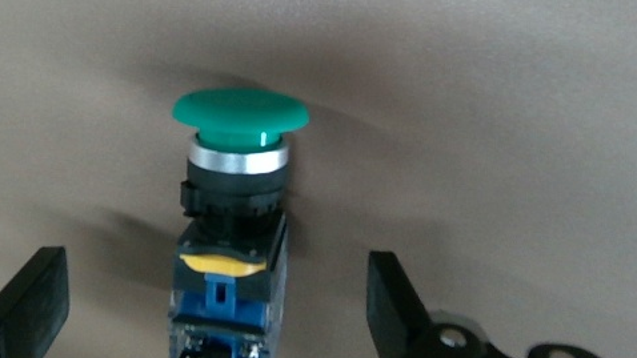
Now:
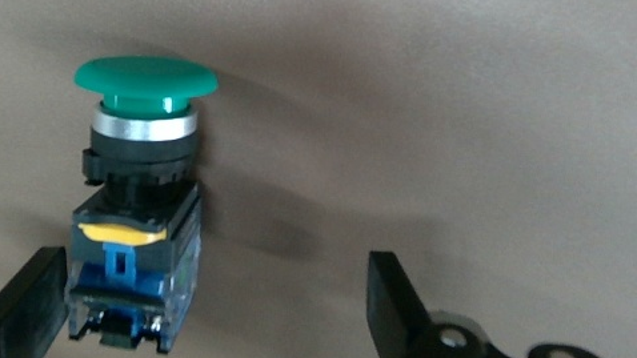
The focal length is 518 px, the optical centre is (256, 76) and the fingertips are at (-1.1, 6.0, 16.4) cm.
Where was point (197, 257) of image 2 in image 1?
[284, 283]
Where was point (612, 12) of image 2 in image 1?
out of view
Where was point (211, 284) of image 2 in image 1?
[295, 308]
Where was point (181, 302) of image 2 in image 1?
[275, 329]
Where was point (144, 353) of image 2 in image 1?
out of view
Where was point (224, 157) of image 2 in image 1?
[308, 185]
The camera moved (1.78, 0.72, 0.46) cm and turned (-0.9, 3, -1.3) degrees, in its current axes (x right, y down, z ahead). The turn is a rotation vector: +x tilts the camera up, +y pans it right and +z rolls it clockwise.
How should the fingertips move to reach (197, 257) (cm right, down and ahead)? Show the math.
Match in image 1: (284, 283)
Lens distortion: small
With the camera's turn undone = (284, 283) rotated by (0.9, -3, 1.3) degrees = (252, 274)
Parallax in x = 252 - 197 = 55 px
Pixels from centre = 252 - 256 = -4 px
Depth = (focal length * move right - pixels from centre * move ahead) / parallax = (518 * 1.78 - (-4) * 0.46) / 55 = (922.04 - (-1.84)) / 55 = 923.88 / 55 = 16.8 cm
Right of the camera = (x - centre x) * depth / focal length = (197 - 256) * 16.8 / 518 = -1.9 cm
Down from the camera = (y - centre y) * depth / focal length = (257 - 76) * 16.8 / 518 = 5.9 cm
From the fingertips = (right, down, depth) - fingertips = (-1.9, 5.9, 16.8) - (-1.1, 6.0, 16.4) = (-0.8, -0.1, 0.4) cm
Would the fingertips close on that exact spot? yes
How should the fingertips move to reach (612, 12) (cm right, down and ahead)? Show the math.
Match in image 1: out of view, so can't triangulate
Depth ~ 14.6 cm
Right of the camera ~ 10.2 cm
Down from the camera ~ -1.8 cm
From the fingertips = (right, down, depth) - fingertips = (10.2, -1.8, 14.6) - (-1.1, 6.0, 16.4) = (11.3, -7.8, -1.8) cm
Would the fingertips close on that exact spot? no
